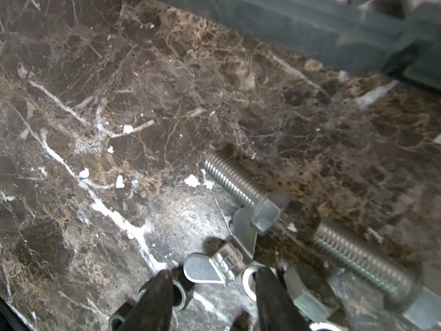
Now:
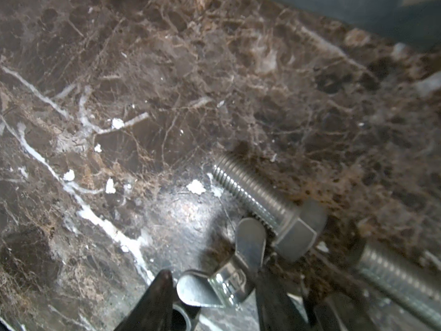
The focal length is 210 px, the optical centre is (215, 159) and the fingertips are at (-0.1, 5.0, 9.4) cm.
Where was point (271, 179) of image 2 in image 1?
[252, 173]
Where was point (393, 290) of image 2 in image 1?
[340, 254]
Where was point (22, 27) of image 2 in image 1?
[50, 49]
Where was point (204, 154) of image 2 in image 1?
[199, 153]
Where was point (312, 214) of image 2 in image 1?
[278, 196]
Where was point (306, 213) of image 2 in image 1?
[273, 195]
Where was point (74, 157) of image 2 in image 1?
[89, 157]
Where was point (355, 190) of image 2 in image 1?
[315, 180]
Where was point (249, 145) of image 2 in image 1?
[234, 146]
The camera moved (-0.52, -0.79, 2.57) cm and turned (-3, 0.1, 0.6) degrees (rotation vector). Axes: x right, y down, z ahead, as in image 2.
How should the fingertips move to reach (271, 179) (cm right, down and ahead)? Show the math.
Same point in image 1: (252, 173)
Lens distortion: small
Corrected for the turn = (252, 173) rotated by (3, -0.1, -0.6) degrees = (252, 162)
Parallax in x = 252 - 271 = -19 px
Pixels from centre = 252 - 215 = 37 px
Depth = (focal length * move right - pixels from centre * move ahead) / parallax = (210 * (-0.52) - 37 * 2.57) / (-19) = (-109.2 - 95.09) / (-19) = -204.29 / (-19) = 10.8 cm
Right of the camera = (x - centre x) * depth / focal length = (271 - 215) * 10.8 / 210 = 2.9 cm
Down from the camera = (y - centre y) * depth / focal length = (179 - 159) * 10.8 / 210 = 1.0 cm
Offset = (right, down, depth) - fingertips = (2.9, 1.0, 10.8) - (-0.1, 5.0, 9.4) = (3.0, -4.0, 1.4) cm
If I closed now, would that point be between the fingertips? no
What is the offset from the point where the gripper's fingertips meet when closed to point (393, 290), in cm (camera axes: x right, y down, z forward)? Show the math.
Same point in image 1: (340, 254)
Lens distortion: small
Corrected for the turn = (340, 254) rotated by (3, -0.1, -0.6) degrees = (338, 240)
Parallax in x = 338 - 393 = -55 px
Pixels from centre = 338 - 215 = 123 px
Depth = (focal length * move right - pixels from centre * move ahead) / parallax = (210 * (-0.52) - 123 * 2.57) / (-55) = (-109.2 - 316.11) / (-55) = -425.31 / (-55) = 7.7 cm
Right of the camera ≈ 6.6 cm
Down from the camera ≈ 4.5 cm
Offset = (right, down, depth) - fingertips = (6.6, 4.5, 7.7) - (-0.1, 5.0, 9.4) = (6.7, -0.5, -1.7) cm
If I closed now, would that point be between the fingertips? no
